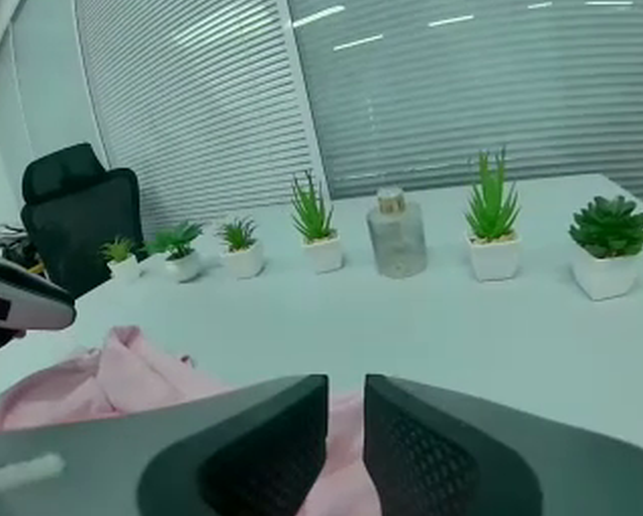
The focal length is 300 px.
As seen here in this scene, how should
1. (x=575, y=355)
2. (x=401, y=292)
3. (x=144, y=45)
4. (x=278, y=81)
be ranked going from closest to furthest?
1. (x=575, y=355)
2. (x=401, y=292)
3. (x=278, y=81)
4. (x=144, y=45)

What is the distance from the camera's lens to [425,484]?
7.1 centimetres

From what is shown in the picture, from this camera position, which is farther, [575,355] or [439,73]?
[439,73]

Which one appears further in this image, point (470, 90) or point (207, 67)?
point (207, 67)

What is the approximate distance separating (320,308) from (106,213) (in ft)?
3.916

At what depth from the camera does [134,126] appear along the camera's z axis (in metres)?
1.109

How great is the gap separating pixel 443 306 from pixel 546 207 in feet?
1.009

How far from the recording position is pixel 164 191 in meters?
1.188

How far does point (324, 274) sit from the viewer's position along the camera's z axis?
41.6cm

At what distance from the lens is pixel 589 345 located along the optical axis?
0.180 meters

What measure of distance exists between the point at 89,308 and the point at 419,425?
0.627 m

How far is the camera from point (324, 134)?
800 millimetres

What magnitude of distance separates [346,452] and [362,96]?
0.763 metres

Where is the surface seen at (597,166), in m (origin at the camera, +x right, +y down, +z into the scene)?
(0.644, -0.203, 0.533)

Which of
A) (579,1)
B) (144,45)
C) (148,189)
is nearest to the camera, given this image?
(579,1)

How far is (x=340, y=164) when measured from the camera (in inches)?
32.32

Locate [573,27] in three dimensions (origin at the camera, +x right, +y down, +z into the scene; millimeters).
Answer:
(540, -494, 424)

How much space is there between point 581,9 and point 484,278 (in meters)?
0.681

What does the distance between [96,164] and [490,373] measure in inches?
54.13

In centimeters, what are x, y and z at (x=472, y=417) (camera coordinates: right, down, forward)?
(3.9, 4.3, 7.1)

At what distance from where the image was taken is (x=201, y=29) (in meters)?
0.792

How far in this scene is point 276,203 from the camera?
3.174ft

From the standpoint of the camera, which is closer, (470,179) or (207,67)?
(470,179)
